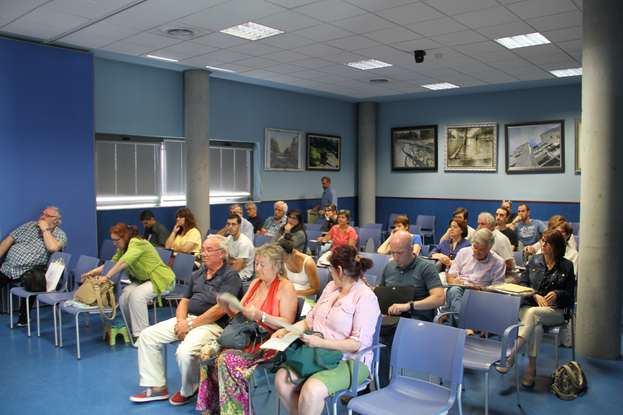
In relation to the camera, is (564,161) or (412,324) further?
(564,161)

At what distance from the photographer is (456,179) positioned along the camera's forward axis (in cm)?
1106

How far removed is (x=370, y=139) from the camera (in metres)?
11.9

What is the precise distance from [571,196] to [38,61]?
390 inches

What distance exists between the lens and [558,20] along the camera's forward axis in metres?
5.34

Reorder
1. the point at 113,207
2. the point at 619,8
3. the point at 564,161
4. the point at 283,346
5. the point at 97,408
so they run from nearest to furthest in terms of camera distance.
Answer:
the point at 283,346 → the point at 97,408 → the point at 619,8 → the point at 113,207 → the point at 564,161

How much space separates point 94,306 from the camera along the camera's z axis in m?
4.48

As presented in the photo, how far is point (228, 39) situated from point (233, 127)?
3.32m

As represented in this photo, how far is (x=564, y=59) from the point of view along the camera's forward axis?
7.20m

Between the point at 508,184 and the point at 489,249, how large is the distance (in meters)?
6.62

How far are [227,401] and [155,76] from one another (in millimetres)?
6607

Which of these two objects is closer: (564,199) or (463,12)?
(463,12)

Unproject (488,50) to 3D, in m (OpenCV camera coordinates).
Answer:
(2.58, -2.28, 6.62)

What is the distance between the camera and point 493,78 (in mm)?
8641

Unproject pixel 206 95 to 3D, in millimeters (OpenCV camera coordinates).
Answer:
(-1889, -2030, 8227)

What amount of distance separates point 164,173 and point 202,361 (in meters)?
5.92

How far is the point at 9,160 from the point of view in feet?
19.4

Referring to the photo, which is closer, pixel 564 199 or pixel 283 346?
pixel 283 346

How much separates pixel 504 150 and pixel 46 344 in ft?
31.1

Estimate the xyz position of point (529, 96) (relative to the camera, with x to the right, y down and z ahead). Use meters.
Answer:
(4.79, -2.44, 10.02)

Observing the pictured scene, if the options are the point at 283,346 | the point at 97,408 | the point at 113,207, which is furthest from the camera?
the point at 113,207

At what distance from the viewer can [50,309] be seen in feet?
20.1

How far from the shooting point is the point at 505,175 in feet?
34.1
